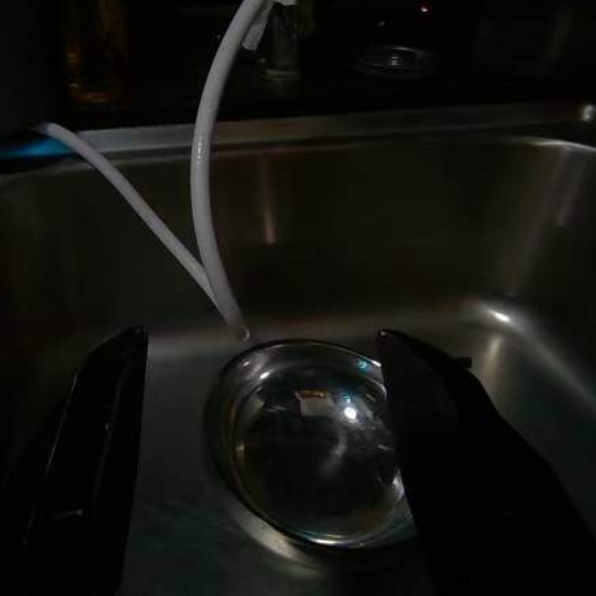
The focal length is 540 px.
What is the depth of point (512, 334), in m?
0.472
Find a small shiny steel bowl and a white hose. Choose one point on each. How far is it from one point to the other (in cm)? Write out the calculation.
Small shiny steel bowl: at (295, 418), depth ~ 39.3 cm
White hose: at (213, 87), depth ~ 30.2 cm
Offset in the image plane ~ 21.9 cm
Depth offset = 39.3 - 30.2 = 9.1 cm
Total distance = sqrt(offset in the image plane**2 + depth offset**2) = sqrt(21.9**2 + 9.1**2) = 23.7 cm
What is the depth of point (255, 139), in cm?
42.2
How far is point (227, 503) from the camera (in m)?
0.352
